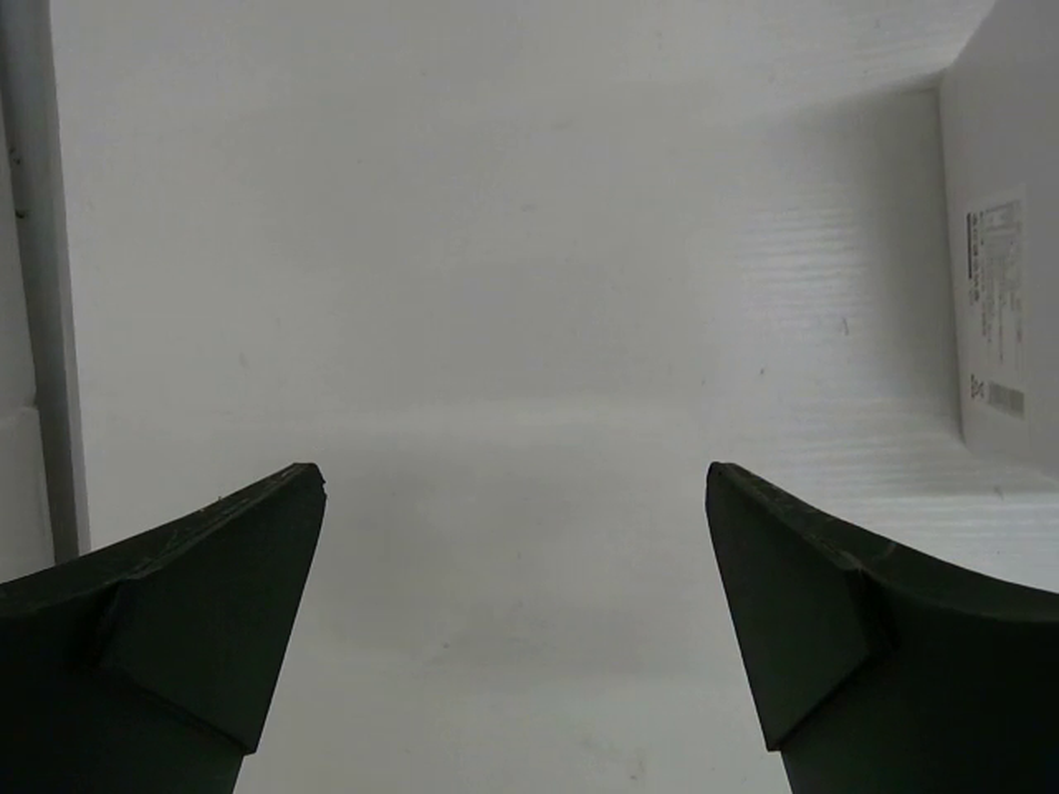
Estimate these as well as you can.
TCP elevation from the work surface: 122 mm
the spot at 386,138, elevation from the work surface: 0 mm
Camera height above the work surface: 265 mm
